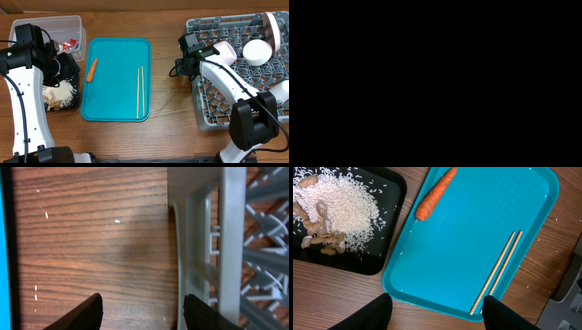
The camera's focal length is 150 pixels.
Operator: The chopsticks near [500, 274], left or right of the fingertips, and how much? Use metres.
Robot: Right by 0.166 m
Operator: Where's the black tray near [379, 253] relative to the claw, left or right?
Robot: Left
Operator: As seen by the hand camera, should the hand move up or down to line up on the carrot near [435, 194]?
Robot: Up
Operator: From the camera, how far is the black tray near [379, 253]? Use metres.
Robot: 0.299 m
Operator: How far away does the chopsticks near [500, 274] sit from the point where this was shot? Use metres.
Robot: 0.384 m
